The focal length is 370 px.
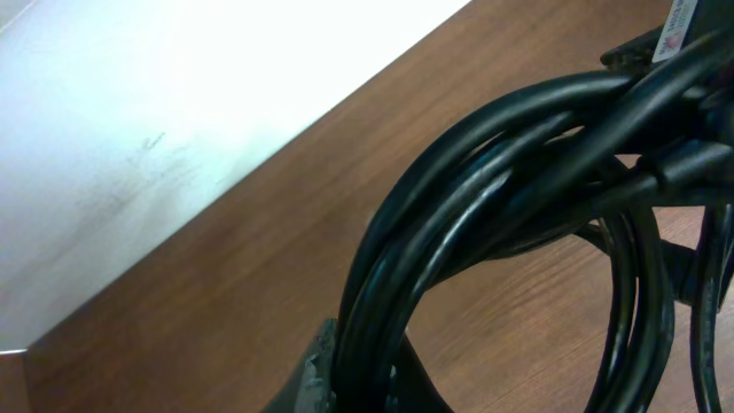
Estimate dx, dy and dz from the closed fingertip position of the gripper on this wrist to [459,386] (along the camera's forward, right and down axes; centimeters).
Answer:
(36.3, 11.4, 18.8)

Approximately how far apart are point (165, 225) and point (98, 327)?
228mm

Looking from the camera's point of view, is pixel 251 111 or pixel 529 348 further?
pixel 251 111

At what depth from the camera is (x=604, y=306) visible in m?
0.435

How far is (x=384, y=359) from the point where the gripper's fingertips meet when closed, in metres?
0.023

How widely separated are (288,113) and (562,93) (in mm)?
551

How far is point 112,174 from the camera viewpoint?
49.9 cm

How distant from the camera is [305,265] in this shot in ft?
1.860

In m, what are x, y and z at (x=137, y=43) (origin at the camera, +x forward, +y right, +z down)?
(0.388, -0.243, -0.173)

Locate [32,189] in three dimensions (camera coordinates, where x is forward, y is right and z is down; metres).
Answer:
(0.454, -0.413, -0.021)

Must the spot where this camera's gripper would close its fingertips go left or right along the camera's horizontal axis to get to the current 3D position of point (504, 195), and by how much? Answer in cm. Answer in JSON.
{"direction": "right", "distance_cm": 2.9}

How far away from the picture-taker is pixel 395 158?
1.869 ft

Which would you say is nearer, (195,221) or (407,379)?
(407,379)

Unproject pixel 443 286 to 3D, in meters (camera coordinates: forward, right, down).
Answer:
(0.497, 0.101, 0.105)

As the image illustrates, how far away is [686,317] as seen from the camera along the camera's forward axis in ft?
1.336

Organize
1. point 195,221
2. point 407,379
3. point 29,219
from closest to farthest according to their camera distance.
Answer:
point 407,379
point 29,219
point 195,221

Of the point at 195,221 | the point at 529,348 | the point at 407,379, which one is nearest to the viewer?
the point at 407,379

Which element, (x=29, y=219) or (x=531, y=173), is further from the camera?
(x=29, y=219)

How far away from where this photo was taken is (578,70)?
0.519 metres

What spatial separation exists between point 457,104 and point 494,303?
292mm

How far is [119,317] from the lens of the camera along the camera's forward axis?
648mm

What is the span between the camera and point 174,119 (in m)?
0.484

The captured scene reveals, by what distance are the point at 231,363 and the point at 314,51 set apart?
475mm

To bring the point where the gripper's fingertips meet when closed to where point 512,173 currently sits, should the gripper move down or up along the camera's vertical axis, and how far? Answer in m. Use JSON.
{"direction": "up", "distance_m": 0.041}

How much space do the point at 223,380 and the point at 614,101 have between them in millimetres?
618

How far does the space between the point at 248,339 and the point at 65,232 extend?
0.999 feet

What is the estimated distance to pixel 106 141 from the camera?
0.457m
